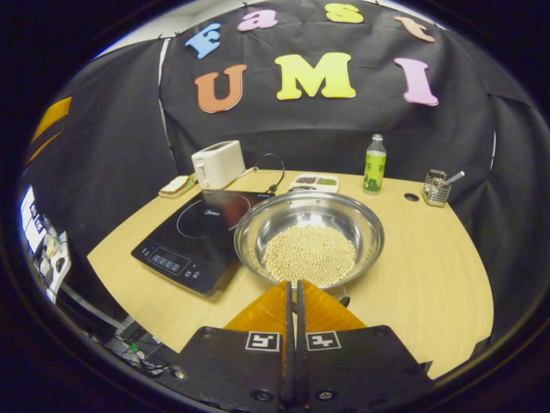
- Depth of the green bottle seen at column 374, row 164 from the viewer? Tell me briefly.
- Around 18.8 in.
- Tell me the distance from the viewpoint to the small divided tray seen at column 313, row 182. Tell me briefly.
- Depth: 24.6 in.
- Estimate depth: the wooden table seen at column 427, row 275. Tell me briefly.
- Its depth is about 9.6 in.
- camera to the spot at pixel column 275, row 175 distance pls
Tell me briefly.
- 29.9 in or so.
